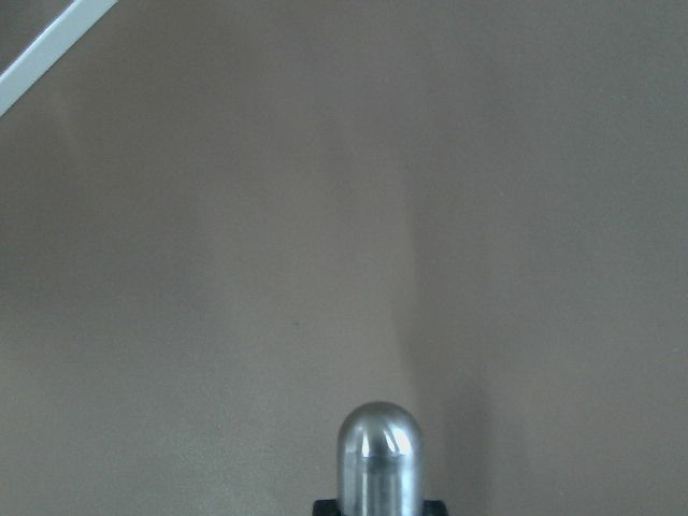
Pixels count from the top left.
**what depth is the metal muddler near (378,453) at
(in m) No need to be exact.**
0.14

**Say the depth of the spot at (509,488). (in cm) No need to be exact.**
19

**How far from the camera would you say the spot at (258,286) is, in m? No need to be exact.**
0.19

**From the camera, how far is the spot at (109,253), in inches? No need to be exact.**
8

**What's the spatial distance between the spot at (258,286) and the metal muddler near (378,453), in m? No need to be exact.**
0.08

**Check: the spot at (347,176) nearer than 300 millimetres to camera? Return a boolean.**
True

